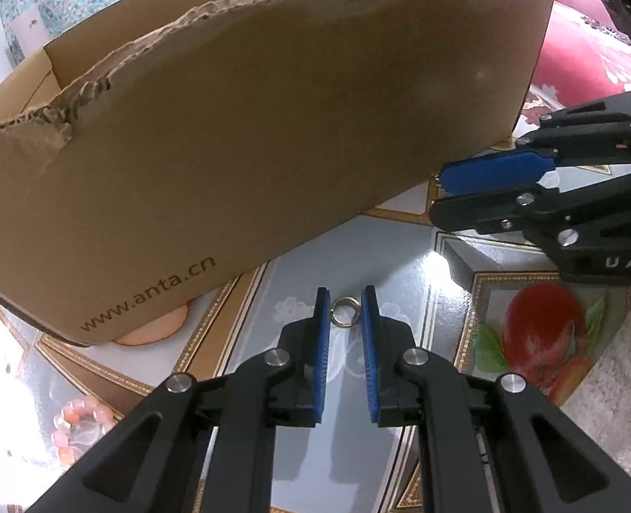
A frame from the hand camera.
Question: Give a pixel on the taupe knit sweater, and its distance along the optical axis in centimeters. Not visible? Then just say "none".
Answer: none

Question: For the spot at (227, 59) and the spot at (553, 71), which is farther from the camera?
Answer: the spot at (553, 71)

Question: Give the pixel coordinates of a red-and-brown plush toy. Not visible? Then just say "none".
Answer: none

Question: Give me the range from the camera to the torn brown cardboard box at (241, 139). Report lengths in centimeters. Not visible? Then just say "none".
Answer: roughly 8.7 centimetres

